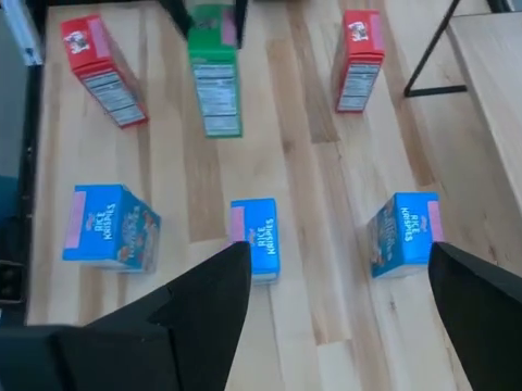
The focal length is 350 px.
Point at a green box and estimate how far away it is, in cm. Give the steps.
Pixel: (212, 50)
Edge pixels: (193, 72), (237, 69)
Span in pixels = sqrt((237 - 193)^2 + (72 - 69)^2) = 44 px
Actual span: about 4.1 cm
Depth = focal length * actual span / span in pixels = 350 * 4.1 / 44 = 32.6 cm
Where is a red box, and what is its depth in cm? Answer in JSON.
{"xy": [360, 54], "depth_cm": 41.2}
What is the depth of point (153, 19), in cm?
55.1
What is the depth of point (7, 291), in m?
0.373
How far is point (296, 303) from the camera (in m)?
0.429
